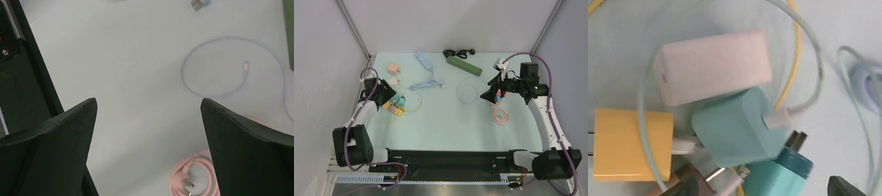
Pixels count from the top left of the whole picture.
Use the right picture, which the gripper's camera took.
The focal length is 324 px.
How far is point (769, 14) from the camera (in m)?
0.231
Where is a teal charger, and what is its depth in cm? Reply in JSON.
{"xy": [735, 130], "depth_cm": 18.2}
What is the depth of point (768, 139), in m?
0.188
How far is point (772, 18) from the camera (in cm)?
23.3
